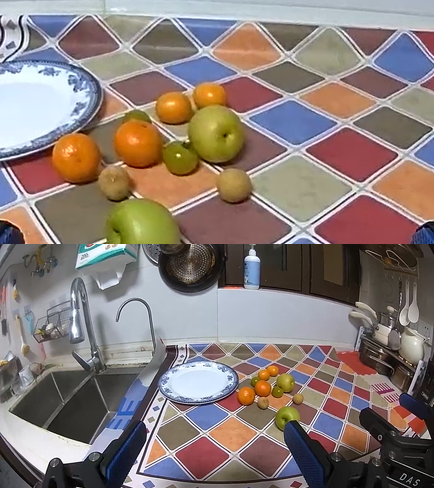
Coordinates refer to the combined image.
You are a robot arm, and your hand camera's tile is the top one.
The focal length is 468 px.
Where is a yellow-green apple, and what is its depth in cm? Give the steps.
Pixel: (215, 134)
Opposite edges: (194, 113), (238, 156)
Apparent span = √((238 − 194)² + (156 − 113)²) = 62 px
Actual span ≈ 5.2 cm
Distance = focal length × actual span ÷ apparent span = 468 × 5.2 ÷ 62 = 39.3 cm
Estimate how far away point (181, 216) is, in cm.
34.5
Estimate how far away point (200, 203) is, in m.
0.36
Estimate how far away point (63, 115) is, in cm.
45.8
